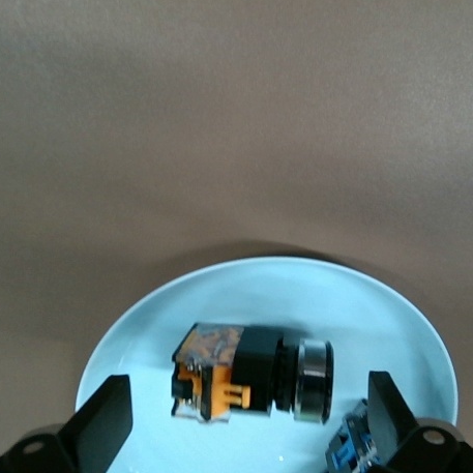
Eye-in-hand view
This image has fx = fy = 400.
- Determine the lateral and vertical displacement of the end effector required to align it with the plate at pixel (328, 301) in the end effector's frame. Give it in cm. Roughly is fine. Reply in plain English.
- It's 3 cm right and 3 cm up.
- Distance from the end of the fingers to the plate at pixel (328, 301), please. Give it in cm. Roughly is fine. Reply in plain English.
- The gap is 5 cm.
